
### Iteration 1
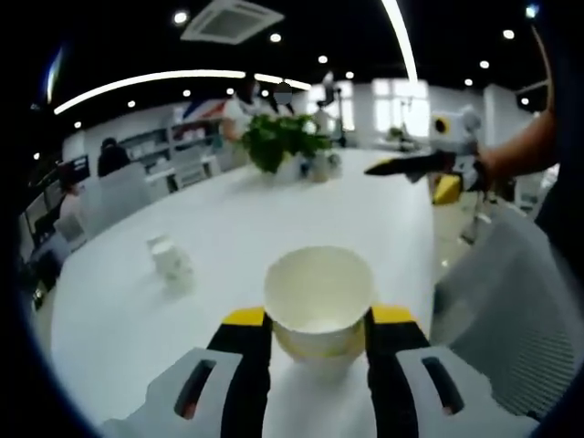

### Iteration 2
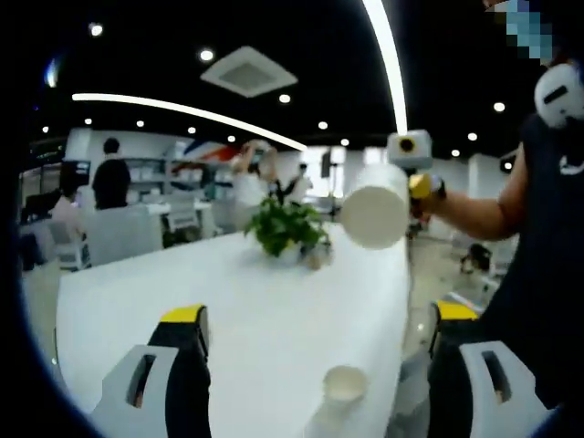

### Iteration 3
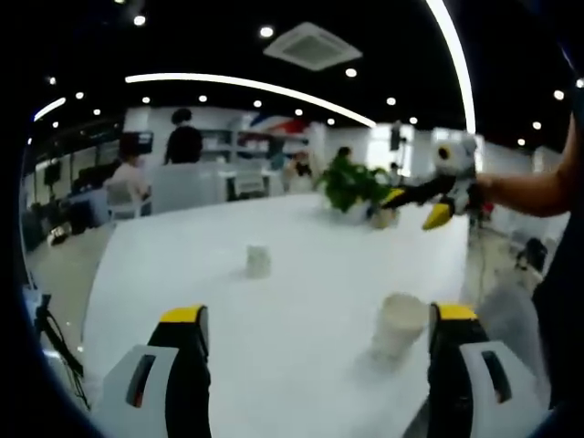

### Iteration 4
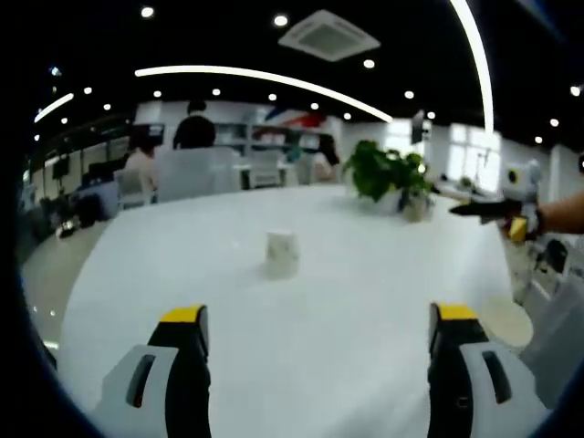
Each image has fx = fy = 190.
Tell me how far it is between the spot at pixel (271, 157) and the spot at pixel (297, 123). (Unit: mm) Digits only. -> 3308
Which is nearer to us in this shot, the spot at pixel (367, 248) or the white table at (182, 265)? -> white table at (182, 265)
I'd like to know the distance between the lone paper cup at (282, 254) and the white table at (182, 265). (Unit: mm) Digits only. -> 217
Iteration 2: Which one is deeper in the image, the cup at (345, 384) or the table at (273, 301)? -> table
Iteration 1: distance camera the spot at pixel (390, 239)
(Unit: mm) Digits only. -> 367
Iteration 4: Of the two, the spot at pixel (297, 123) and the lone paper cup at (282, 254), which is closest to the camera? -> lone paper cup at (282, 254)
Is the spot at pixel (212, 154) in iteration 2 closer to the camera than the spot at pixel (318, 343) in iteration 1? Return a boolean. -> false
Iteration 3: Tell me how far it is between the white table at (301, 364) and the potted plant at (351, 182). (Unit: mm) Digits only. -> 687
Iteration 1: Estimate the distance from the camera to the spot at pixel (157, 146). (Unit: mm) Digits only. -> 3367
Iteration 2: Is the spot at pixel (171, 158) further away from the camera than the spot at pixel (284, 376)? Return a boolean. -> true
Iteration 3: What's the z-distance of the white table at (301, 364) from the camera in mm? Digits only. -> 235
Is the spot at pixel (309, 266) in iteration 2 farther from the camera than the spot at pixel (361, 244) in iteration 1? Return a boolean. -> true
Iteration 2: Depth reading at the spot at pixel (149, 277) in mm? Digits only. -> 566
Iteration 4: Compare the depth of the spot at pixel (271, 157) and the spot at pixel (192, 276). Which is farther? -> spot at pixel (271, 157)
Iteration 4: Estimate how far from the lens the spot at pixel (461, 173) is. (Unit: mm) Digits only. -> 4032
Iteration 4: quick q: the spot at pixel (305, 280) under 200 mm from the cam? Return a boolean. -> false
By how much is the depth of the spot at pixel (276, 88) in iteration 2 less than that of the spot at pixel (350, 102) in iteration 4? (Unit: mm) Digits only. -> 2176
